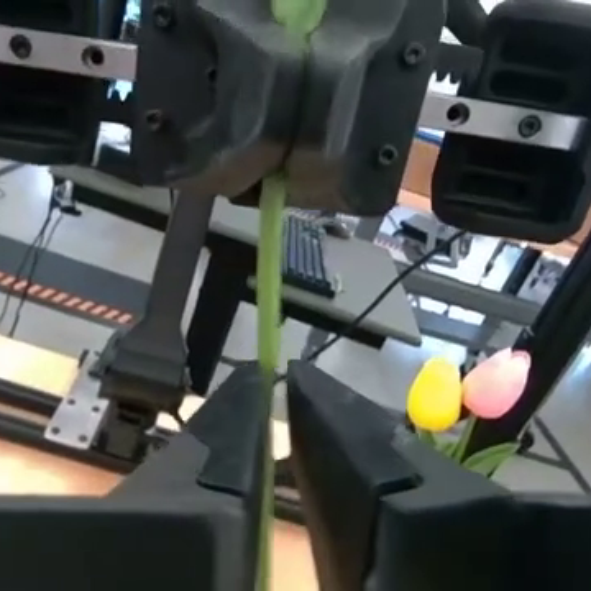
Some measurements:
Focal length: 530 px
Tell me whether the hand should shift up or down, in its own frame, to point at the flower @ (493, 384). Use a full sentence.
In gripper coordinates, pointing straight at the flower @ (493, 384) requires the gripper to move down.
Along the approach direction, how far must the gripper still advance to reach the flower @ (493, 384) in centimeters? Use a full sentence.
Along the tool axis, the flower @ (493, 384) sits beyond the tool tip by 19.3 cm.
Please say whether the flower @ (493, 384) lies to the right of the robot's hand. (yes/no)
yes
